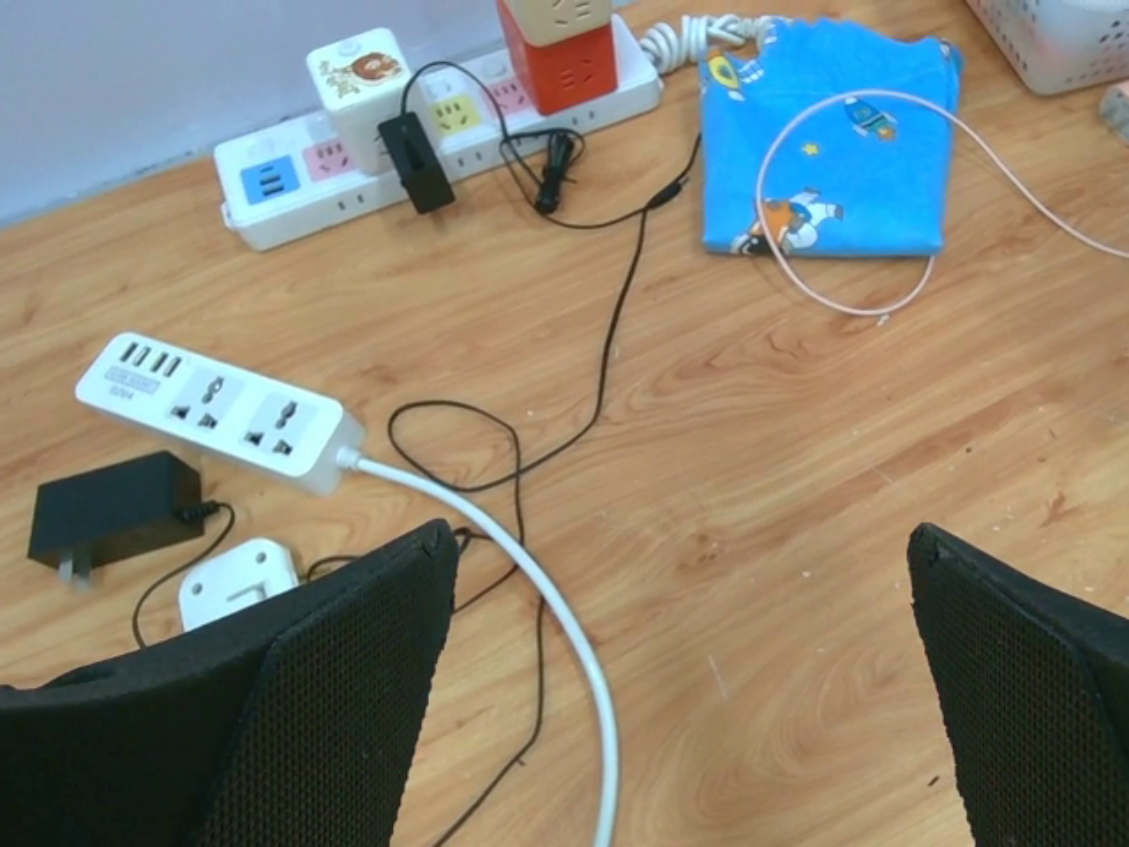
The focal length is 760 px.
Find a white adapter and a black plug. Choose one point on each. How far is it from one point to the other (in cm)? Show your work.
White adapter: at (244, 415), depth ≈ 42.1 cm
Black plug: at (124, 510), depth ≈ 39.7 cm
Gap in the image plane ≈ 7.1 cm
Depth gap = 42.1 - 39.7 = 2.4 cm
Distance = √(gap in the image plane² + depth gap²) = √(7.1² + 2.4²) = 7.5 cm
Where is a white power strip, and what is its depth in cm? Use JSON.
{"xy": [295, 186], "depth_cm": 49.4}
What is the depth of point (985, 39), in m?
0.580
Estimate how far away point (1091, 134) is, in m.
0.535
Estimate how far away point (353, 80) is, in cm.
45.1
